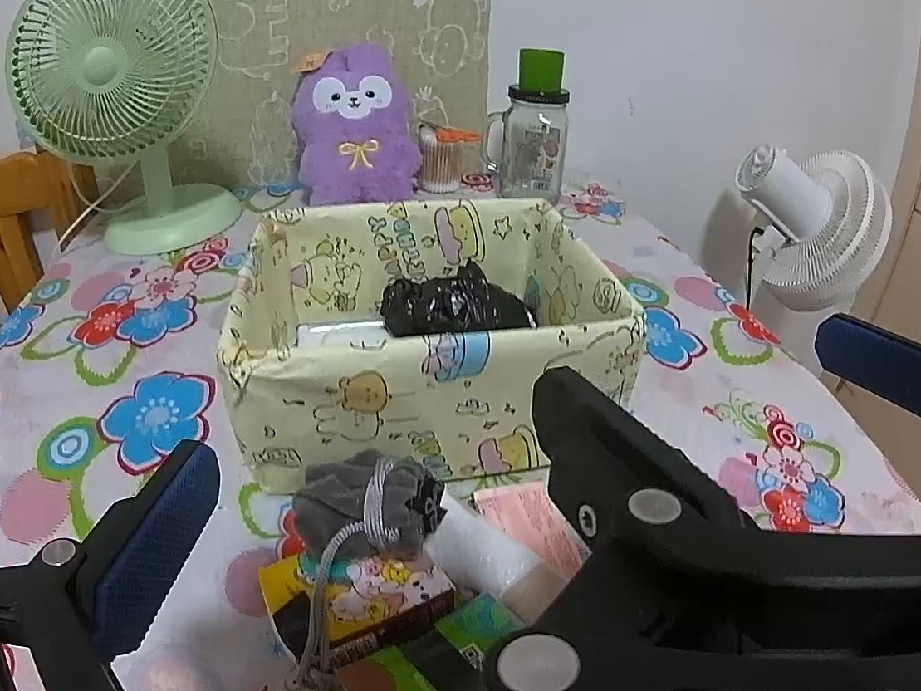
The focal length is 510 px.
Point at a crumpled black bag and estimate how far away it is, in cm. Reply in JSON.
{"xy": [453, 303], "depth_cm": 31.9}
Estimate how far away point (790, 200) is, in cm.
62.4
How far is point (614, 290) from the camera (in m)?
0.250
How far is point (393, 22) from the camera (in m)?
0.588
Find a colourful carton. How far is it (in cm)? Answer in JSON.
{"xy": [364, 600], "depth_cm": 18.3}
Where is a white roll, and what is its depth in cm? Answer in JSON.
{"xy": [480, 540], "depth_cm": 20.7}
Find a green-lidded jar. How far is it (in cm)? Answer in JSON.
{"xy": [536, 135], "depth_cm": 55.6}
